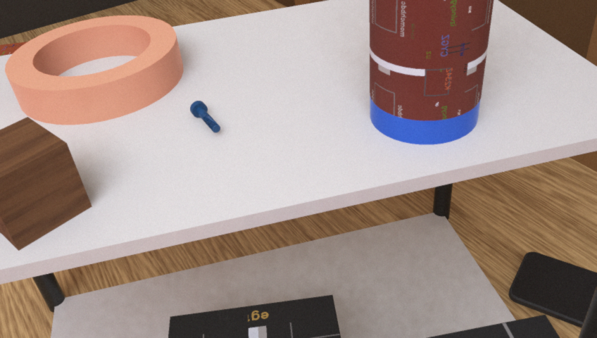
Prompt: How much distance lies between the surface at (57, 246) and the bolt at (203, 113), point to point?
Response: Just about 11.2 cm.

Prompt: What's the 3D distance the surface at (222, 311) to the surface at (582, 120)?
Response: It comes to 29.9 cm.

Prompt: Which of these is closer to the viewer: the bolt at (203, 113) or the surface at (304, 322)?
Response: Closer: the bolt at (203, 113)

